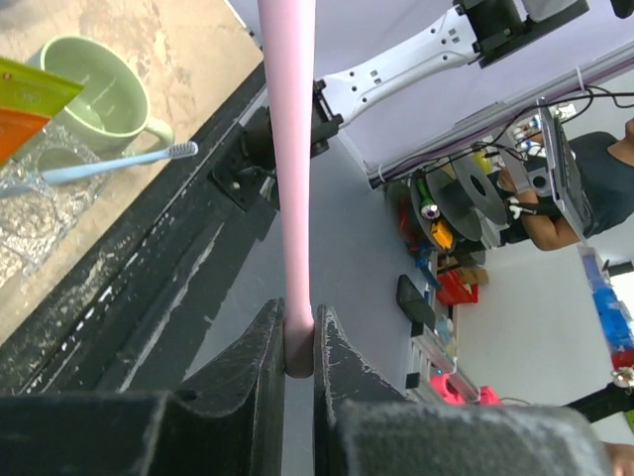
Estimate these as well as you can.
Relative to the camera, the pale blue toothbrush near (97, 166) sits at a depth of 32.4 cm.
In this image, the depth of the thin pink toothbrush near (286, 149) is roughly 9.4 cm.
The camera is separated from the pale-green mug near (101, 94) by 40.3 cm.
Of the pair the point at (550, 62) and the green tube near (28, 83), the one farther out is the point at (550, 62).
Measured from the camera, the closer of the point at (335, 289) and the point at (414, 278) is the point at (335, 289).
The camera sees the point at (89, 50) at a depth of 36.3 cm.
